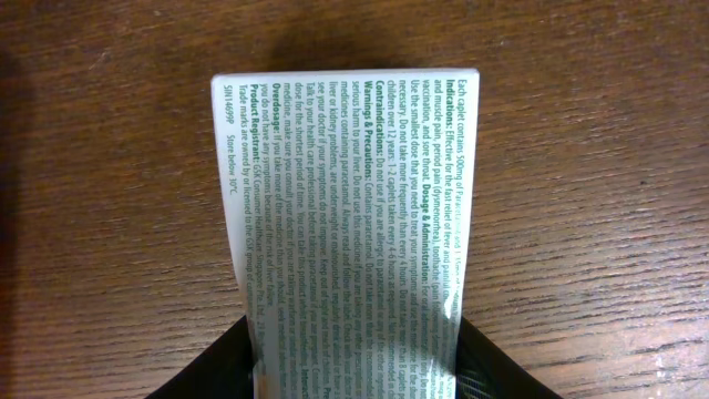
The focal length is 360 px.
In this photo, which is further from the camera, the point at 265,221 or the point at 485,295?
the point at 485,295

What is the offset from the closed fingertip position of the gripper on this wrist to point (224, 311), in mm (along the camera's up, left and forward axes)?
(-1, 40, 16)

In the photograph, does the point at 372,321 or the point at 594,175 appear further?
the point at 594,175

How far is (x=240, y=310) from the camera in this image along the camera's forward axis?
110mm

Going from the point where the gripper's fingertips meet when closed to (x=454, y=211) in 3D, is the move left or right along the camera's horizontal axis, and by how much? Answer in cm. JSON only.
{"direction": "right", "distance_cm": 2.0}

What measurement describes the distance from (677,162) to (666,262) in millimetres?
28

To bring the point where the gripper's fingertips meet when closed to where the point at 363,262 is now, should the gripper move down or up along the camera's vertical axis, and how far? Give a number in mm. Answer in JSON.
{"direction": "up", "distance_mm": 22}

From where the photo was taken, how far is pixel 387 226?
0.229 feet

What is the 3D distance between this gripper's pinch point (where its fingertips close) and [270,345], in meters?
0.03

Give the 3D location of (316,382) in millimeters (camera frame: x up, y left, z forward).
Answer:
(-39, 8, 76)

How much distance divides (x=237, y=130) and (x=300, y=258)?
27mm

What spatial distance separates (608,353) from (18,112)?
7.31 inches

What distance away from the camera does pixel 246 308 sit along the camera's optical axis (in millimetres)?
74

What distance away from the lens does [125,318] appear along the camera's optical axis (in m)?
0.11

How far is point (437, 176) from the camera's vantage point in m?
0.07

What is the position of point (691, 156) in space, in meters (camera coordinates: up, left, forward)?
(0.012, -0.090, 0.096)

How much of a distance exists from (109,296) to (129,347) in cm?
1.8

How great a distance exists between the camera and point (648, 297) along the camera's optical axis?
0.10 m

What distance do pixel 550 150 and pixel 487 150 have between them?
0.056ft

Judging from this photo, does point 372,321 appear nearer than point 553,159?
Yes

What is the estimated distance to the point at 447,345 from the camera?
7.5cm

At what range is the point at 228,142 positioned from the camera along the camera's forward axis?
0.07 meters

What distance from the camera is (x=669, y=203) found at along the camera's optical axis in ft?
0.32

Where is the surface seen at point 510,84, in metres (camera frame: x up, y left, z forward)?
(0.031, -0.042, 0.096)

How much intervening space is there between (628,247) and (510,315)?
38 millimetres
